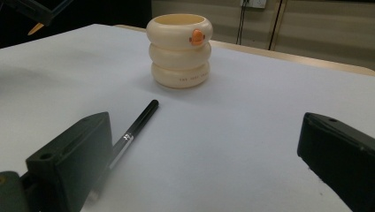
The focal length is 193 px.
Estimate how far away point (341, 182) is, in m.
0.067
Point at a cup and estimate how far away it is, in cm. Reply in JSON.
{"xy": [180, 49], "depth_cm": 27.5}
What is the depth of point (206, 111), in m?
0.268
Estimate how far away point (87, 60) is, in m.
0.414
